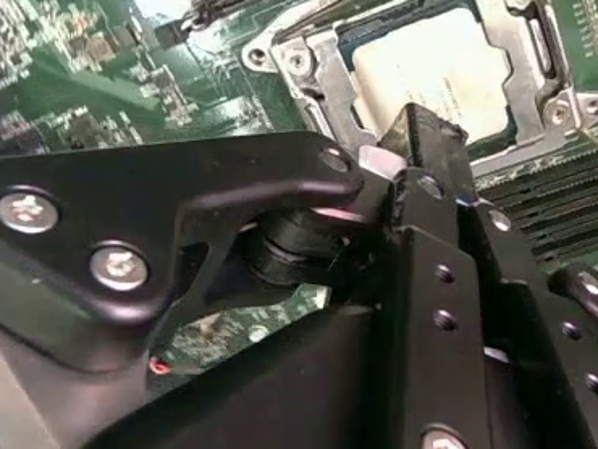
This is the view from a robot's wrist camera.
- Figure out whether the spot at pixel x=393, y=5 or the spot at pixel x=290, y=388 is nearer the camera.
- The spot at pixel x=290, y=388
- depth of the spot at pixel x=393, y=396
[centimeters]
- 6.8 centimeters
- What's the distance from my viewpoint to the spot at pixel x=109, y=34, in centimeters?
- 20.8 centimeters
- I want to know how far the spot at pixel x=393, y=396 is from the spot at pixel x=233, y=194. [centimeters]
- 4.0 centimeters
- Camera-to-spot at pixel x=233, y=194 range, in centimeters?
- 9.4 centimeters
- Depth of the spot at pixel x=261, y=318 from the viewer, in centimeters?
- 26.5 centimeters
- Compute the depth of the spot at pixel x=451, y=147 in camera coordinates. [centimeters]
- 14.8 centimeters
